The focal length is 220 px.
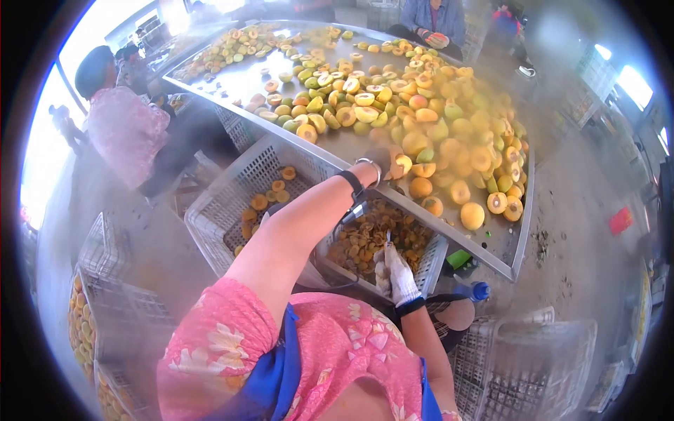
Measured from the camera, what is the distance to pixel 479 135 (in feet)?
1.622

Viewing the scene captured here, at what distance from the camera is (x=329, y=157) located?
52.5cm

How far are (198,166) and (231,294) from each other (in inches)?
47.70

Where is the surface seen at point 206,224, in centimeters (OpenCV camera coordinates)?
(-56.7, 6.0, 72.9)

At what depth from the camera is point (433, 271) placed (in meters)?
0.581

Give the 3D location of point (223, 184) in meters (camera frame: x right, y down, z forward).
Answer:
(-0.478, -0.095, 0.724)

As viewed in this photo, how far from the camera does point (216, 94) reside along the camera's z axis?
732 mm

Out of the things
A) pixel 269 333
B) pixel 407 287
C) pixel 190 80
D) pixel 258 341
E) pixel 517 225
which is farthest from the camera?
pixel 190 80

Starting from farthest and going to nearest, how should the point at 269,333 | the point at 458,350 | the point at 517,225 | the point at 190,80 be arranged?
the point at 190,80 > the point at 458,350 > the point at 517,225 > the point at 269,333

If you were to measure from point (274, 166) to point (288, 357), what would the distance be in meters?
0.853

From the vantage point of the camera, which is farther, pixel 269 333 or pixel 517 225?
pixel 517 225

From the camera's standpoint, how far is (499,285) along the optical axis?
79.0 cm

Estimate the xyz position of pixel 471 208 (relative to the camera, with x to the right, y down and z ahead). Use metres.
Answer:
(0.304, -0.001, 0.466)

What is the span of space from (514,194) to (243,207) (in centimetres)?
103.5

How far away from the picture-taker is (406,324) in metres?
0.398

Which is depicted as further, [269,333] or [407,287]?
[407,287]

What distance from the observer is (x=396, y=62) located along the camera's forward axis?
87.9cm

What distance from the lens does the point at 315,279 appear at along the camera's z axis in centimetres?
47.9

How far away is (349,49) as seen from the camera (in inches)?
38.92

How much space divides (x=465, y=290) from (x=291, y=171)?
3.006 feet

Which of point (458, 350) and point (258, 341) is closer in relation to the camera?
point (258, 341)

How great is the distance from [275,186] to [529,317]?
128.8 centimetres

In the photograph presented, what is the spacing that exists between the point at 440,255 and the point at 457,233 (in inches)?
7.88
